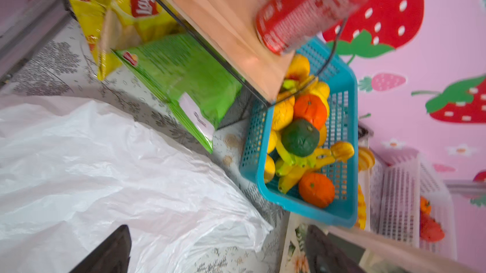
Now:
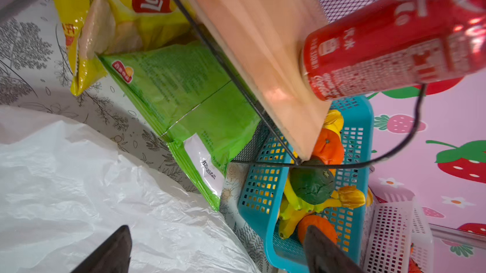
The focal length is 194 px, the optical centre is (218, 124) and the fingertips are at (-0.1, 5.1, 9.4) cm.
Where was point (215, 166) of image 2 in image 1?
[204, 117]
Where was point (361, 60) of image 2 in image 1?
[288, 14]
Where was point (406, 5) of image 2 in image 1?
out of view
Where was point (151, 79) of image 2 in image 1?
[150, 60]
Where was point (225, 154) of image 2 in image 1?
[213, 111]
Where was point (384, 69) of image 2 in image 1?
[303, 17]
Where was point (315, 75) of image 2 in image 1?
[265, 35]
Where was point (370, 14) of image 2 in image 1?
out of view
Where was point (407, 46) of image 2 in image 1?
out of view
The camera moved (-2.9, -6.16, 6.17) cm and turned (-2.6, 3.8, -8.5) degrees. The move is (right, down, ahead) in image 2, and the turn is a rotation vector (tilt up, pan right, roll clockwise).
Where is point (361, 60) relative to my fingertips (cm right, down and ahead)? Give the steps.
Same point in image 1: (288, 14)
Lens distortion: small
Without the rotation = (288, 14) rotated by (2.6, -3.8, 8.5) degrees = (291, 16)
Parallax in x = 291 - 361 = -70 px
Pixels from centre = 291 - 218 = 73 px
Depth = (focal length · move right - pixels from centre · move ahead) / parallax = (194 · (-2.9) - 73 · 6.17) / (-70) = (-562.6 - 450.41) / (-70) = -1013.01 / (-70) = 14.5 cm
Right of the camera ≈ 10.8 cm
Down from the camera ≈ -4.5 cm
From the fingertips = (right, down, depth) - fingertips = (10.8, -4.5, 14.5) - (-0.1, 5.1, 9.4) = (10.9, -9.6, 5.1) cm
Is that point where the fingertips would close? no
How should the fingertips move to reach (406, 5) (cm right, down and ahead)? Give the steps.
Same point in image 1: out of view, so can't triangulate
Estimated depth ≈ 12.0 cm
Right of the camera ≈ 11.6 cm
Down from the camera ≈ -6.9 cm
From the fingertips = (right, down, depth) - fingertips = (11.6, -6.9, 12.0) - (-0.1, 5.1, 9.4) = (11.7, -12.0, 2.6) cm
Is that point where the fingertips would close? no
